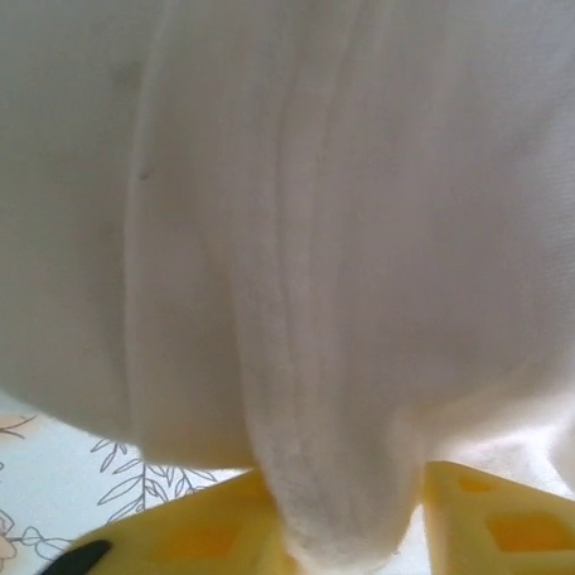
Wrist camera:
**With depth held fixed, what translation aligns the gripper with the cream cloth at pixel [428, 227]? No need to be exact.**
In its own frame, the gripper should go toward the cream cloth at pixel [428, 227] by 1 centimetre right and 5 centimetres up.

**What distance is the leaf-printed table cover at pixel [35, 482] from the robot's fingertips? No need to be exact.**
Straight-line range from the fingertips to the leaf-printed table cover at pixel [35, 482]: 7 centimetres.

